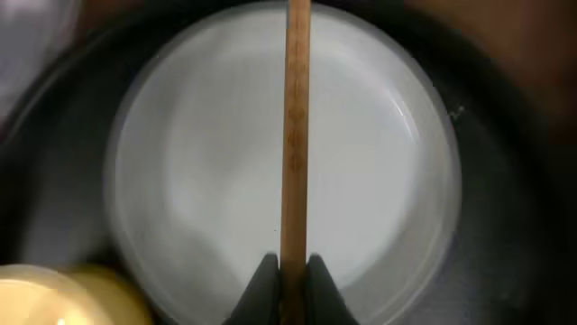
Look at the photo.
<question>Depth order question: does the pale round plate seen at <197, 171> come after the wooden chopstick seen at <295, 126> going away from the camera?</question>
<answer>yep</answer>
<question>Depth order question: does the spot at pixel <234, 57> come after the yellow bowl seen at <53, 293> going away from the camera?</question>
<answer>yep</answer>
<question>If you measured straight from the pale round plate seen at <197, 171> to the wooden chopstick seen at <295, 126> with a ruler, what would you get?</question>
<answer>Around 0.111 m.</answer>
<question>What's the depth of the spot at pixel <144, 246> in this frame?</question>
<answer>0.170 m, roughly.</answer>
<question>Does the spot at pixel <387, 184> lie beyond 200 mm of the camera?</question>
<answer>nope</answer>
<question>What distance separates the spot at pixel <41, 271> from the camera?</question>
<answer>It's 0.148 m away.</answer>
